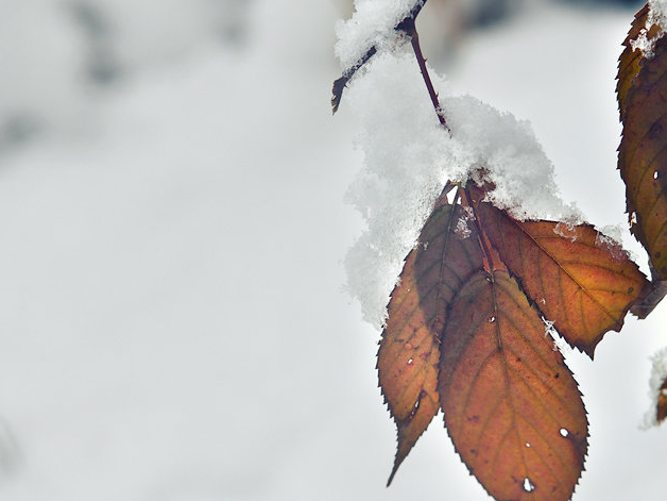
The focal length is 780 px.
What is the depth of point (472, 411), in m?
0.129
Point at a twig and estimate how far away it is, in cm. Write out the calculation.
Pixel: (426, 74)
Endpoints: (409, 28), (449, 134)
Span in the image = √((449 − 409)² + (134 − 28)²) = 113 px
True span ≈ 1.9 cm
Depth = focal length × true span / span in the image = 780 × 1.9 / 113 = 13.1 cm
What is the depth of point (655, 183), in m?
0.115
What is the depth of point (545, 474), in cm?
13.0
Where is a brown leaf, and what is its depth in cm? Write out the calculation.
Pixel: (422, 320)
Endpoints: (389, 479), (452, 198)
Span in the image = √((452 − 389)² + (479 − 198)²) = 288 px
True span ≈ 4.8 cm
Depth = focal length × true span / span in the image = 780 × 4.8 / 288 = 13.0 cm
